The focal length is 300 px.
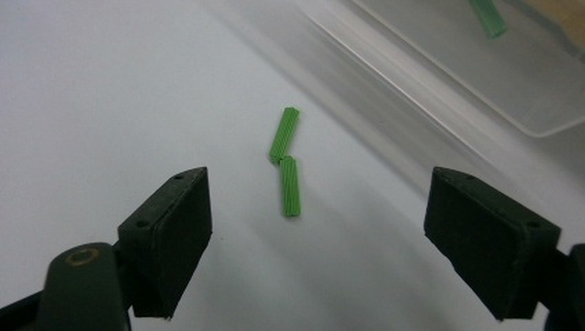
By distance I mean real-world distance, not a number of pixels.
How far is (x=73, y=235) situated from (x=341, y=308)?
4.44 inches

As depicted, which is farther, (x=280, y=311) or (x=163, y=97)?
(x=163, y=97)

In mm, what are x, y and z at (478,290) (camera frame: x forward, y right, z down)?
(74, 46, 31)

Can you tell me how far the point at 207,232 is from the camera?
0.301 ft

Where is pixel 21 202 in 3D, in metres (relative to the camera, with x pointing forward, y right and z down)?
(0.127, -0.115, 0.016)

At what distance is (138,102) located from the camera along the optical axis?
0.14 metres

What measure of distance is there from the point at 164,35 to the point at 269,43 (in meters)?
0.05

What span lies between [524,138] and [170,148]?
16.0cm

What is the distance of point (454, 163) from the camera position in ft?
0.43

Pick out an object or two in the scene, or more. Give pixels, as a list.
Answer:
- clear drawer [483,62]

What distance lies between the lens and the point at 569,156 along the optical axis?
0.437ft

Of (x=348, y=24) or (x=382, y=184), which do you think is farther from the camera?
(x=348, y=24)

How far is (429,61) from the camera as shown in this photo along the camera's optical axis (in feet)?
0.48

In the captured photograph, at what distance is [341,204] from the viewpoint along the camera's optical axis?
127mm

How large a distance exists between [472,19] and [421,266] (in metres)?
0.13

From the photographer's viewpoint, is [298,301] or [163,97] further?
[163,97]

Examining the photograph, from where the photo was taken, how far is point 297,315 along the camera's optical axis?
115 millimetres

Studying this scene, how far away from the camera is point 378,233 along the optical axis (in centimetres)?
12.4
